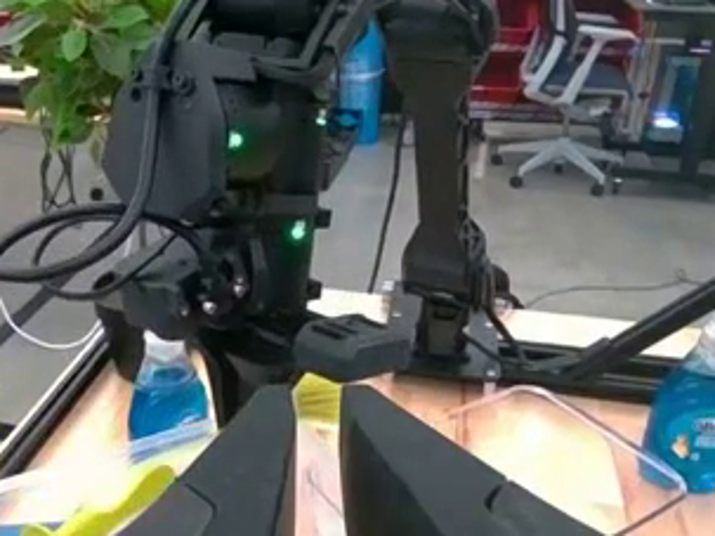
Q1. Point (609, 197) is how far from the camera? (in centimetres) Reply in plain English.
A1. Roughly 399.9 centimetres from the viewpoint.

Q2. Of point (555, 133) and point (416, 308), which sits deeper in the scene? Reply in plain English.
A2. Point (555, 133).

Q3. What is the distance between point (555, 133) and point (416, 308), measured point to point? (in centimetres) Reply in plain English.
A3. Straight line: 377.1 centimetres.

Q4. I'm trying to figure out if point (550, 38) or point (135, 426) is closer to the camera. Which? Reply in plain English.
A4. Going with point (135, 426).

